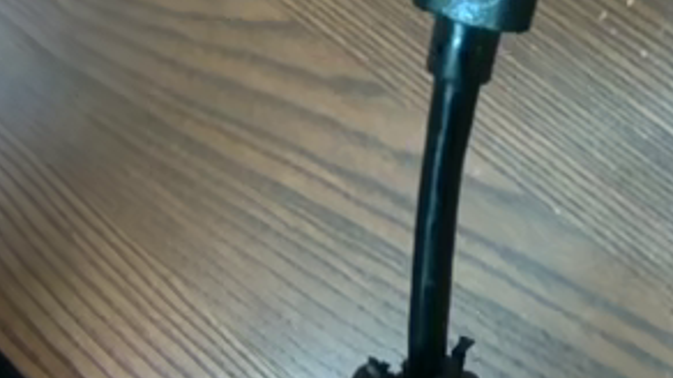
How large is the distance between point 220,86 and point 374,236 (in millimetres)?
94

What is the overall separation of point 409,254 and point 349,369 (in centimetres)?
5.2

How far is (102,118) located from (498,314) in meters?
0.20

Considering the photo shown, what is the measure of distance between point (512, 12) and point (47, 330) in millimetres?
334

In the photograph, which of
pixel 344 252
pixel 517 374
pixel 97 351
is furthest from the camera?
pixel 97 351

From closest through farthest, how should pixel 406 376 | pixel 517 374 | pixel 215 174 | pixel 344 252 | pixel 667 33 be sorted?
pixel 406 376 < pixel 667 33 < pixel 517 374 < pixel 344 252 < pixel 215 174

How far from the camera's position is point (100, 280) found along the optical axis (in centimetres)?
35.2

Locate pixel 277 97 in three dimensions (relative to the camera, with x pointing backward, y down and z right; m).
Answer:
(-0.315, -0.038, -0.024)

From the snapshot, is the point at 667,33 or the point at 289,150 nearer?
the point at 667,33

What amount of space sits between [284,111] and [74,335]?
0.14m

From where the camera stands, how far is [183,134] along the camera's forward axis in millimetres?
334

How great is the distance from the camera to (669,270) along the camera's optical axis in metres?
0.25

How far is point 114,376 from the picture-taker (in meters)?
0.35

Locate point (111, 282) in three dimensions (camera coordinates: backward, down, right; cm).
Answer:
(-35.0, 4.0, -9.7)

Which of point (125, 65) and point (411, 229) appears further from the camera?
point (125, 65)

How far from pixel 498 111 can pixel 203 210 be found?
0.13m

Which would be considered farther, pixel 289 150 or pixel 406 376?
pixel 289 150

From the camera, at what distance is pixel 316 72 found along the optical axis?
0.31 metres

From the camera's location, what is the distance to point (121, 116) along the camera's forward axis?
0.35 metres

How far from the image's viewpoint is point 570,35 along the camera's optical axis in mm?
266

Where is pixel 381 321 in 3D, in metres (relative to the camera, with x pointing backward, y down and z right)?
(-0.298, 0.051, 0.018)

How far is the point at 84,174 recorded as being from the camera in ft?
1.17

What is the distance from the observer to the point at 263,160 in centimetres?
31.8
